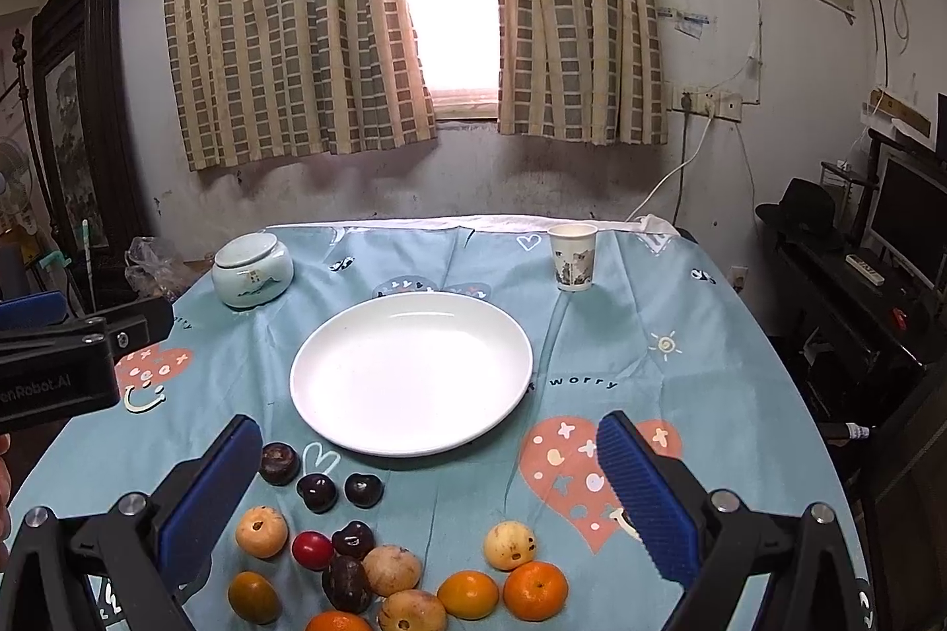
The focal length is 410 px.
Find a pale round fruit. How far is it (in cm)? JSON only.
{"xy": [510, 545], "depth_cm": 24.3}
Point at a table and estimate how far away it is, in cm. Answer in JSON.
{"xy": [700, 344], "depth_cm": 40.2}
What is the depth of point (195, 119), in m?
1.14
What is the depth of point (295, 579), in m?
0.25
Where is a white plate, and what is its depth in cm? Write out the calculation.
Pixel: (410, 373)
Edges: (289, 387), (533, 361)
Span in pixels = √((533 - 289)² + (387 - 361)²) = 245 px
Physical span ≈ 25.3 cm
Distance from the camera = focal length × physical span / span in pixels = 410 × 25.3 / 245 = 42.3 cm
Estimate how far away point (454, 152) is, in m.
1.16
